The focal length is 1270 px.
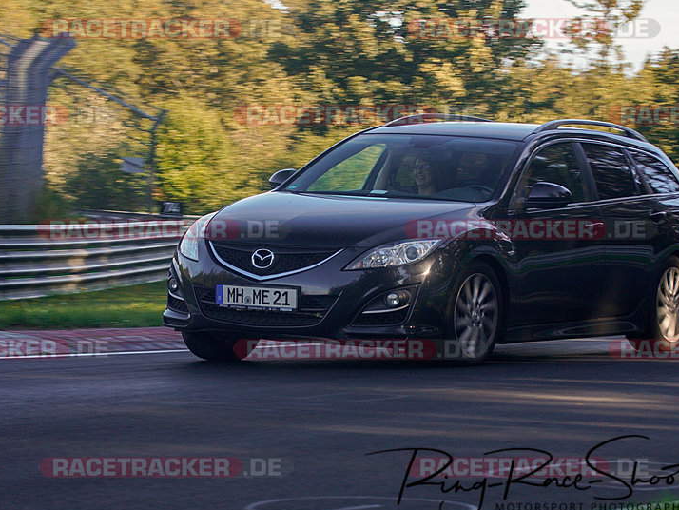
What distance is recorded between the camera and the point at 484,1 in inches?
1926

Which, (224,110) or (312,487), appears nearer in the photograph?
(312,487)

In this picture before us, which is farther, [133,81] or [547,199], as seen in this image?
[133,81]

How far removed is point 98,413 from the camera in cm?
649

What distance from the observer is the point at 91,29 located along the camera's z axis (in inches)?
1739

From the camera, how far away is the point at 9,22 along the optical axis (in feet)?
133

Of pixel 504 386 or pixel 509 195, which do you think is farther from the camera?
pixel 509 195

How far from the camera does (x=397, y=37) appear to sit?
152 feet

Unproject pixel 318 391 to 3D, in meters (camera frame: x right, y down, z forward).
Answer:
(-0.12, 0.79, 7.33)

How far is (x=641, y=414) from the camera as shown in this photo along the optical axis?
6.81 m

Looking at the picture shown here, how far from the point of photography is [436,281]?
8165 millimetres

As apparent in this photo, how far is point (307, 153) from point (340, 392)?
30.8m

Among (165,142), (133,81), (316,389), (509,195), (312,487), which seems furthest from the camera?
(133,81)

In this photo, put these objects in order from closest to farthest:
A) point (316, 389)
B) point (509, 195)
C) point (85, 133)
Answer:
point (316, 389), point (509, 195), point (85, 133)

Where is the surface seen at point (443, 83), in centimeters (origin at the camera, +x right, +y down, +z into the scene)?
(368, -606, 4483)

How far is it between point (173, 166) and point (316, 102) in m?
12.9

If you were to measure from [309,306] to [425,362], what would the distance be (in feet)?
3.60

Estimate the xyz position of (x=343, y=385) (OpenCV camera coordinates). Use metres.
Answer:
(0.03, 0.78, 7.57)

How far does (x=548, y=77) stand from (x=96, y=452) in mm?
44979

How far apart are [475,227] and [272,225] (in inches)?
53.7

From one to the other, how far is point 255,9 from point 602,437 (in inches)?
1992

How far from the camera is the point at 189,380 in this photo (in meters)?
7.87

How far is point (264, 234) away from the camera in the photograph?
8249 millimetres
